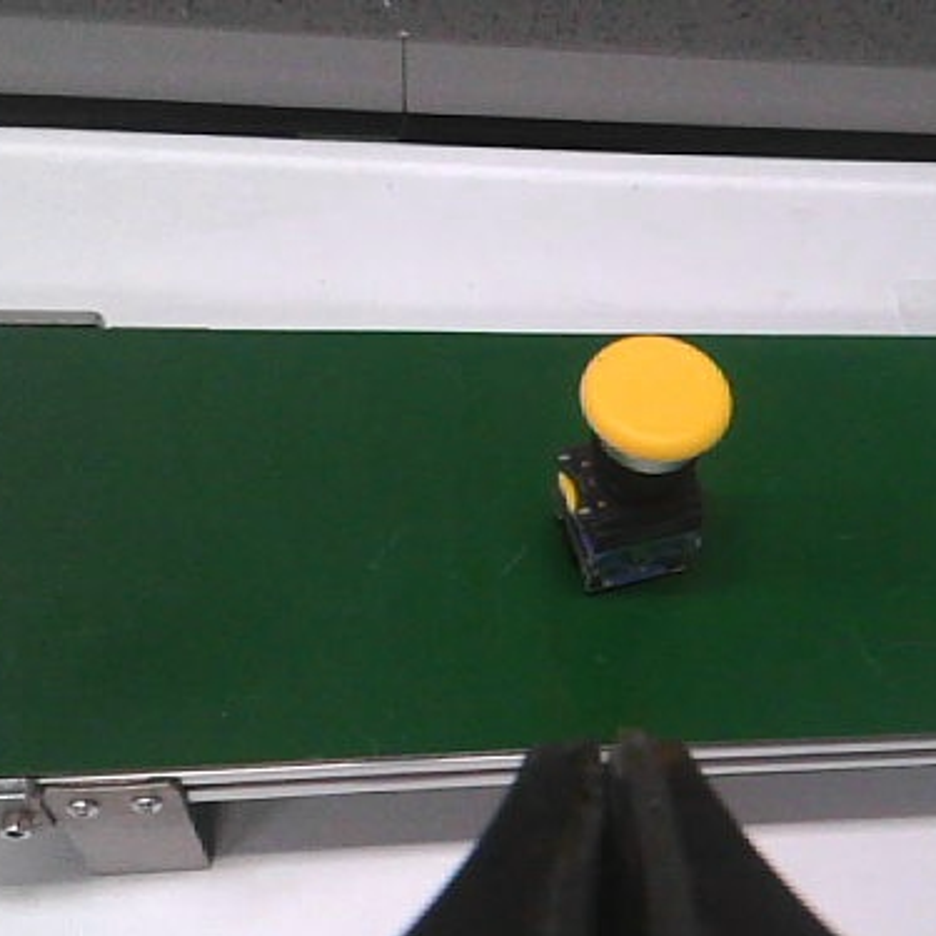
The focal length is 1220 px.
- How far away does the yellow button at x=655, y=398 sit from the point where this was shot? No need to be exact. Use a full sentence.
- From the viewpoint of this photo, the yellow button at x=655, y=398 is 31 cm away.
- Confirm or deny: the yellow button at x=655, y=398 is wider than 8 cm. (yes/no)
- no
